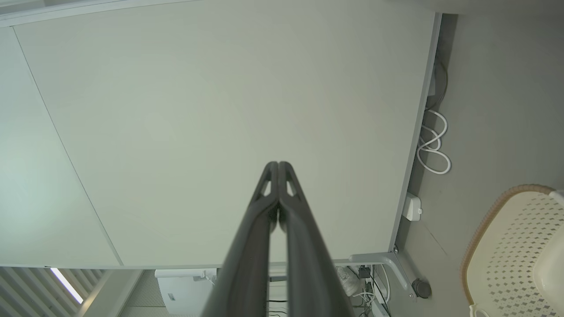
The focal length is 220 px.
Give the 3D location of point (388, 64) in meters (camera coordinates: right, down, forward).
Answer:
(0.299, -0.255, 0.585)

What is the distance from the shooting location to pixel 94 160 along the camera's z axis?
0.697 m

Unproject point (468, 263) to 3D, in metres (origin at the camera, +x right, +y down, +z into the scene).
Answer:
(0.363, 0.207, 0.398)

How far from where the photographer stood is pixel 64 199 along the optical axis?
2.531ft

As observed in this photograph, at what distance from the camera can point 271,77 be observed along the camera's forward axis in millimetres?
597

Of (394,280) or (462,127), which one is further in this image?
(394,280)

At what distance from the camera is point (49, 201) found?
0.778 metres

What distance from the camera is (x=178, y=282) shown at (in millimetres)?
1009

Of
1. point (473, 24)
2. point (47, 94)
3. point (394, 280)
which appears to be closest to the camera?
point (473, 24)

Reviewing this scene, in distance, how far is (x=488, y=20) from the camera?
0.468 m

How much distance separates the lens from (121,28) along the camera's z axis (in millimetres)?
537

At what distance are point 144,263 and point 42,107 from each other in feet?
2.281

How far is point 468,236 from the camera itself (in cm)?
57.5

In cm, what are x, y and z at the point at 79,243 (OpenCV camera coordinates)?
(-84.3, 36.6, 87.1)

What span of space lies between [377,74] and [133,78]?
0.681 metres

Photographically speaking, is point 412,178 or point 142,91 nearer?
point 142,91

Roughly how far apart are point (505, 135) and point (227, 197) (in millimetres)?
783

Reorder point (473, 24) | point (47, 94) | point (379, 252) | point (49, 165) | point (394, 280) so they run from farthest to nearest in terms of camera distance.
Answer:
point (394, 280) → point (379, 252) → point (49, 165) → point (47, 94) → point (473, 24)

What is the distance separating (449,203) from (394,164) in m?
0.195

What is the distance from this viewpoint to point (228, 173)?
2.392 ft

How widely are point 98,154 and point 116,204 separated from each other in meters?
0.205

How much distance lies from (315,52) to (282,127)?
22.5 centimetres

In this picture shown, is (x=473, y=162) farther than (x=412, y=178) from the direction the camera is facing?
No
